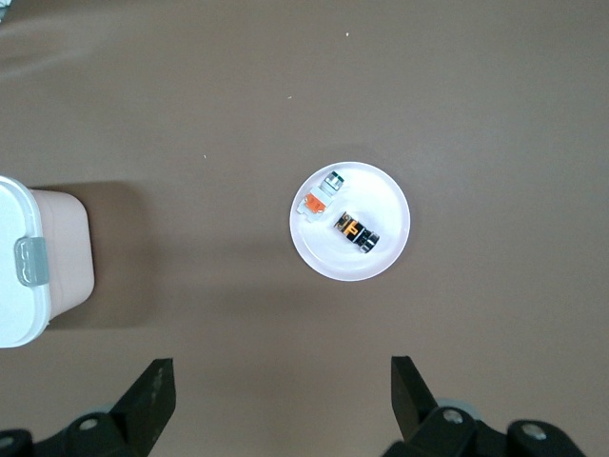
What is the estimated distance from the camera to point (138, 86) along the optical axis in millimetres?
606

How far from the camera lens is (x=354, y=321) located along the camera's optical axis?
1.958ft

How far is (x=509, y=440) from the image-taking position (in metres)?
0.10

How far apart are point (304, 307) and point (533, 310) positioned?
1.163 feet

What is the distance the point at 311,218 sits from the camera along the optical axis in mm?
574

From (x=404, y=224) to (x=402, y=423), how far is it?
45.6cm

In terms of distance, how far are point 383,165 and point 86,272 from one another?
0.52 m

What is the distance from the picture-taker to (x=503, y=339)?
0.57 m

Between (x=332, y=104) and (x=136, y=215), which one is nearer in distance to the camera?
(x=332, y=104)

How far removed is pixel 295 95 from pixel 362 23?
14.7 centimetres

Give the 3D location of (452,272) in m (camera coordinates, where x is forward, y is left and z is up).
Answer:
(0.572, -0.227, -0.067)

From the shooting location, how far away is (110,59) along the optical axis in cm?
60.7

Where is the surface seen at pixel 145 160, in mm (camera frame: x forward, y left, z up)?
(615, 271, 117)

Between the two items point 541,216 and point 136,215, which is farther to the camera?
point 136,215

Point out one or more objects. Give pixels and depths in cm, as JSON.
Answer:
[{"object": "white lidded box", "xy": [24, 263], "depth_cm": 48.2}, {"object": "orange switch", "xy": [356, 230], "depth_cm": 55.1}, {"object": "pale pink plate", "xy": [390, 205], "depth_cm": 57.0}]

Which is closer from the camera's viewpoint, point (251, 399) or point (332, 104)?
point (332, 104)

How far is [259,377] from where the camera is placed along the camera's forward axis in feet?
2.05

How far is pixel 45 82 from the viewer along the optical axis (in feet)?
2.04
